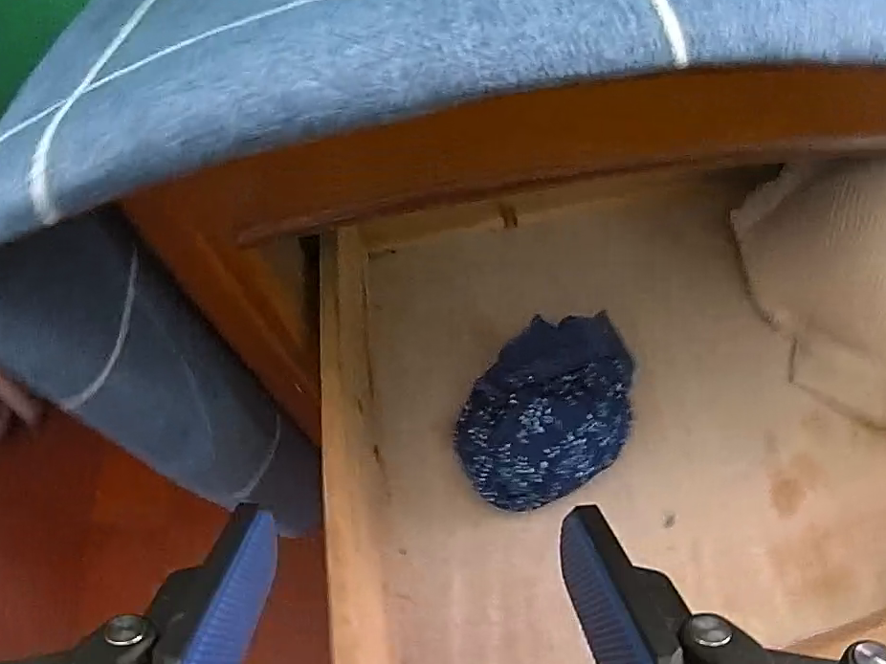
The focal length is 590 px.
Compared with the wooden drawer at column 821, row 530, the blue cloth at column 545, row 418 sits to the left in the photo.
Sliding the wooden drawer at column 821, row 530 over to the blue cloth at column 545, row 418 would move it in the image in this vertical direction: up.
